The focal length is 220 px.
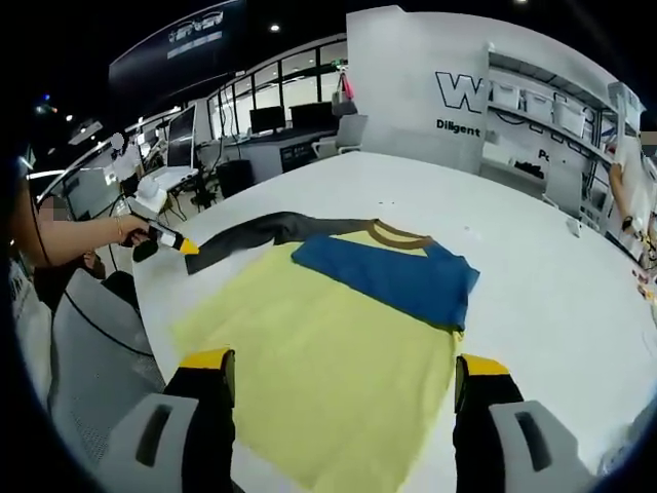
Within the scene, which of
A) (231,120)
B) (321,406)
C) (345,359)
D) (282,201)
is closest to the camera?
(321,406)

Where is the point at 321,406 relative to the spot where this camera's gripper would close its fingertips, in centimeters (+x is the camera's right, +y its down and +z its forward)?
(-3.1, 9.7, 5.6)

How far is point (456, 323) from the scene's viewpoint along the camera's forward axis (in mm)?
239

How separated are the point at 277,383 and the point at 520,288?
0.410 m

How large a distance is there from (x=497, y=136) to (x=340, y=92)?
1.842m

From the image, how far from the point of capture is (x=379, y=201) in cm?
55.6

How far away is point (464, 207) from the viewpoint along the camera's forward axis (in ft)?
1.737

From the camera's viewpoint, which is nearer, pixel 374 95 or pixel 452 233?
pixel 452 233

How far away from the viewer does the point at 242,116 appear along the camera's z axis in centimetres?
418.1

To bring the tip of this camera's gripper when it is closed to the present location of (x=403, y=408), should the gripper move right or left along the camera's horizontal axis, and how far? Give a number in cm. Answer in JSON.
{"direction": "right", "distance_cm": 5.3}

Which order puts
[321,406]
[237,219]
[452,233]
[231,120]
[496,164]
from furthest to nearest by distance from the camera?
[231,120] → [496,164] → [237,219] → [452,233] → [321,406]

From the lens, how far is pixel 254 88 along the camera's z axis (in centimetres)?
358.0

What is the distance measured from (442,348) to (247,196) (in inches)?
26.72

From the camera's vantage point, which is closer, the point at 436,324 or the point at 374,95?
the point at 436,324

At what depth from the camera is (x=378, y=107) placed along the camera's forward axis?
2191 mm

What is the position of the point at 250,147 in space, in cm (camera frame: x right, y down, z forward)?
(-104.1, -127.5, 211.9)

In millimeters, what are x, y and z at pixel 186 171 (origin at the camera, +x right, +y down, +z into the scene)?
(-532, -298, 561)

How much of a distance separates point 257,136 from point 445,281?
307.5cm

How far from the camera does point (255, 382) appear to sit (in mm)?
202

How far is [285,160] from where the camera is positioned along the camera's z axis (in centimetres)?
209.1

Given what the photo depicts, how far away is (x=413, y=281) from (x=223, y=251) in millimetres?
369

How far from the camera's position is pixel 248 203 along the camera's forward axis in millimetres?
597

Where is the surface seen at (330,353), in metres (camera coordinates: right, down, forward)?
(-0.013, 0.112, 0.235)

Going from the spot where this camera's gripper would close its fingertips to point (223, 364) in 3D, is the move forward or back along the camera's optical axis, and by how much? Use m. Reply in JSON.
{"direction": "back", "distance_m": 0.046}

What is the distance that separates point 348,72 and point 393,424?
10.360ft

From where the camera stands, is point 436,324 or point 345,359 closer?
point 345,359

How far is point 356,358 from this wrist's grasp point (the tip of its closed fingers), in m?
0.117
